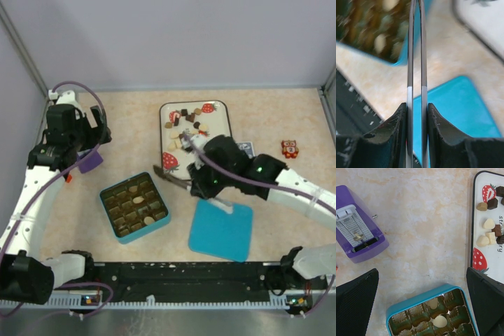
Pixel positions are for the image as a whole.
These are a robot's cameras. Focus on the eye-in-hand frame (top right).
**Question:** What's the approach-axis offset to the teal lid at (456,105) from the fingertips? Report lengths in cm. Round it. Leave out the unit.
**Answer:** 9

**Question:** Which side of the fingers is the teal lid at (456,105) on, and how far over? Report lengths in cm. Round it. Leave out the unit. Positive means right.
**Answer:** 7

